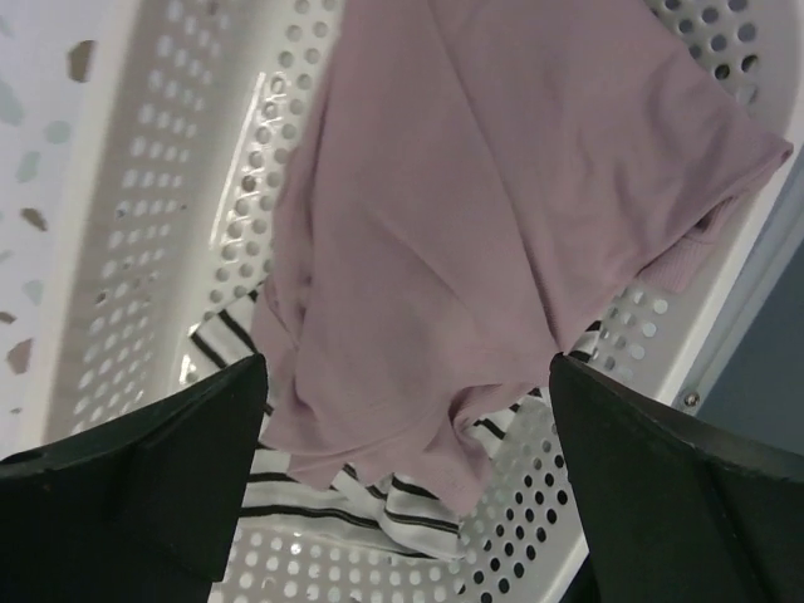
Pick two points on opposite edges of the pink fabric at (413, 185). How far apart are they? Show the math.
Real size ≈ 15.8 cm
Edges: (319, 96), (574, 339)
Size in the image = sqrt((574 - 319)^2 + (339 - 96)^2) = 352 px
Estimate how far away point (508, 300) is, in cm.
21.2
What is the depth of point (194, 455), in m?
0.097
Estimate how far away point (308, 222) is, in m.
0.224
